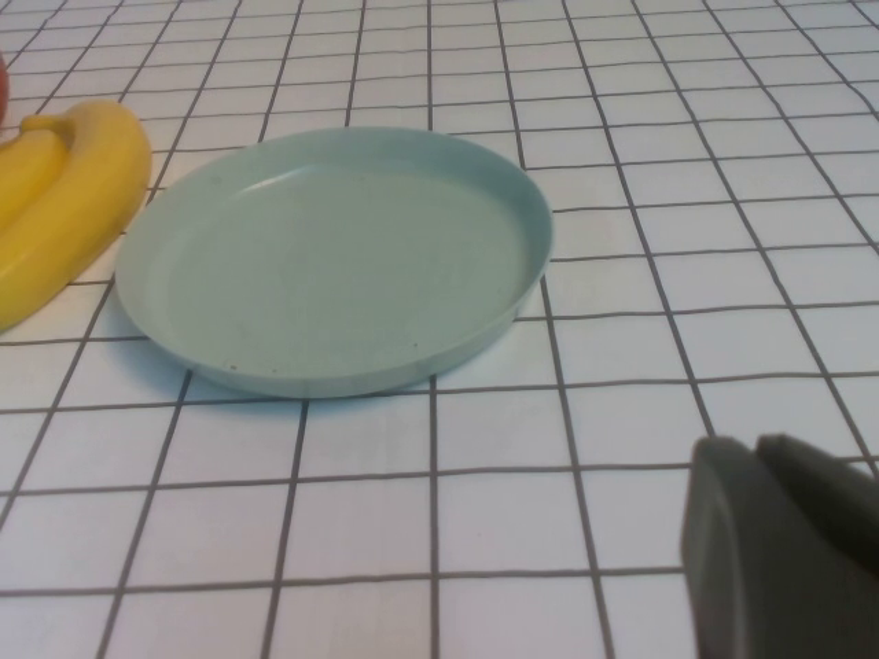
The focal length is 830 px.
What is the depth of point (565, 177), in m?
0.458
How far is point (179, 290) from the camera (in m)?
0.385
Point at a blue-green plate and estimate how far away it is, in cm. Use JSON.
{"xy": [337, 260], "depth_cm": 40.0}
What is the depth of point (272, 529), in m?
0.283
